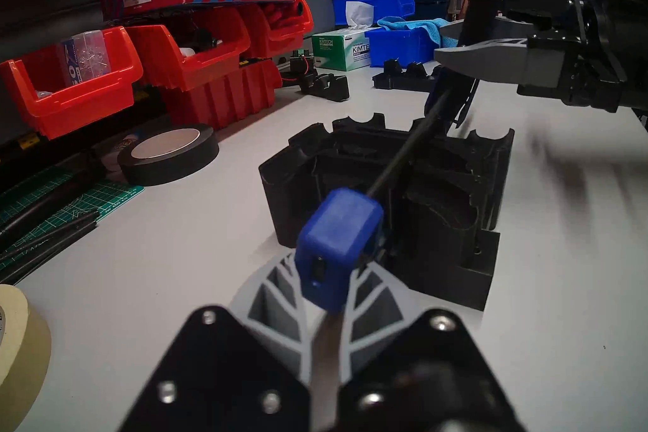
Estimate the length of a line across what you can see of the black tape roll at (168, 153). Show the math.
Actual size ≈ 10.3 cm
Edges: (122, 172), (215, 139)
Apparent size = √((215 − 122)² + (172 − 139)²) = 99 px
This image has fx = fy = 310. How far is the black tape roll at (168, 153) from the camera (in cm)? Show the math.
Distance = focal length × actual size / apparent size = 310 × 10.3 / 99 = 32.3 cm
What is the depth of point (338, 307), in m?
0.11
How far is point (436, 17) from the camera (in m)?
0.92
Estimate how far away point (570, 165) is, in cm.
24.3
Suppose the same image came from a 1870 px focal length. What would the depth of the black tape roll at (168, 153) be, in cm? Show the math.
Distance = focal length × actual size / apparent size = 1870 × 10.3 / 99 = 194.6 cm
